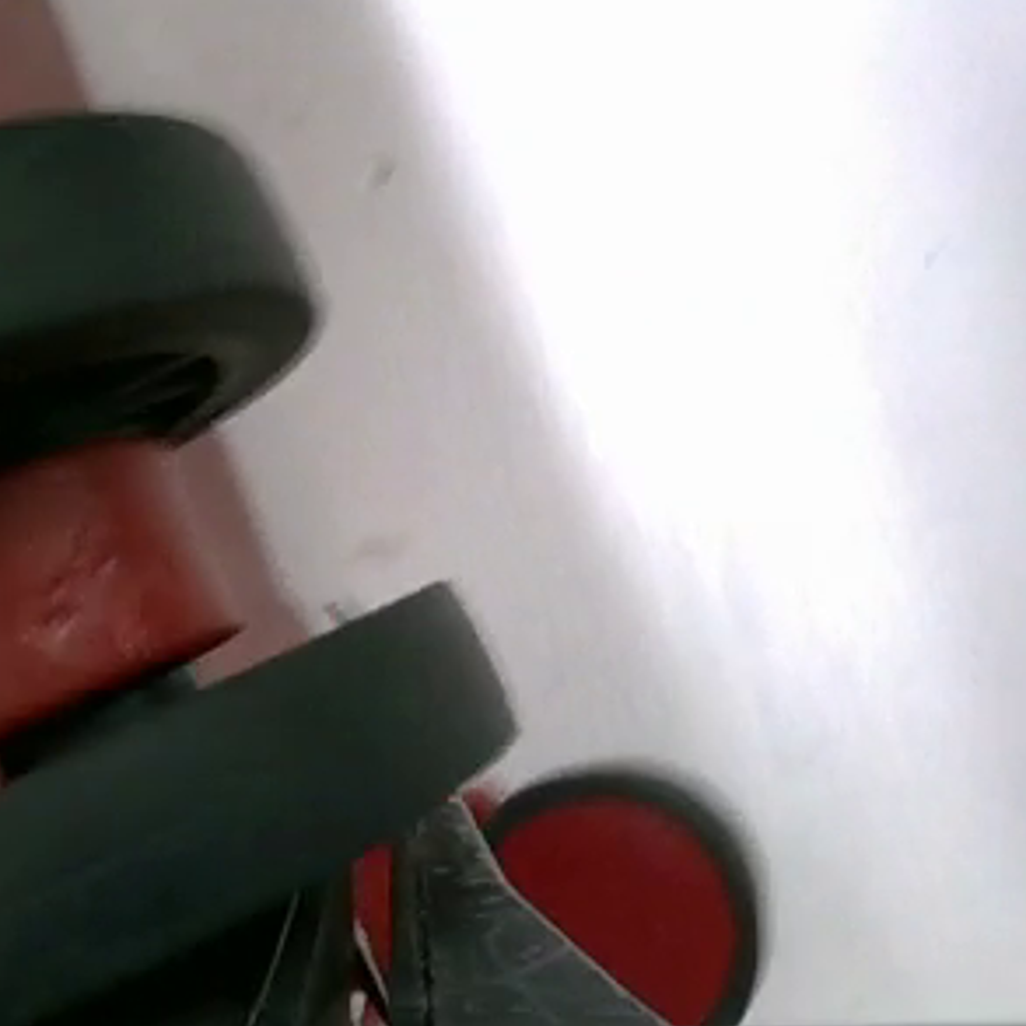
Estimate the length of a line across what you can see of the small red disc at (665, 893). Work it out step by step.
True span ~ 5.6 cm
Opposite edges: (540, 783), (758, 976)
Apparent span = sqrt((758 - 540)**2 + (976 - 783)**2) = 291 px
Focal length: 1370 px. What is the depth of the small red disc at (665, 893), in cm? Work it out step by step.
Depth = focal length * true span / apparent span = 1370 * 5.6 / 291 = 26.4 cm
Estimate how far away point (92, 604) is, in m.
0.096
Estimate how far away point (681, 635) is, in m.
0.280
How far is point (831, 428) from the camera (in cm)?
27.8
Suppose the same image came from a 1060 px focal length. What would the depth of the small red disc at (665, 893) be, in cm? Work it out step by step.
Depth = focal length * true span / apparent span = 1060 * 5.6 / 291 = 20.4 cm
